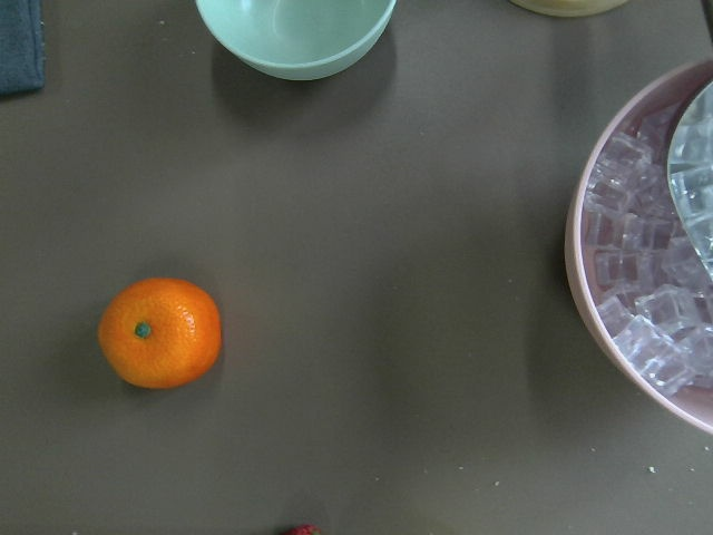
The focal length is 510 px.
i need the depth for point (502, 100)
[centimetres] approx. 36 centimetres
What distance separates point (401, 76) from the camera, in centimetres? approx. 37 centimetres
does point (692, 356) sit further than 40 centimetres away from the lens no
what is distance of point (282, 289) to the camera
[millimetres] approx. 358 millimetres
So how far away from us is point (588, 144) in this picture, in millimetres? approx. 354 millimetres
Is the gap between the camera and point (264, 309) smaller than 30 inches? yes
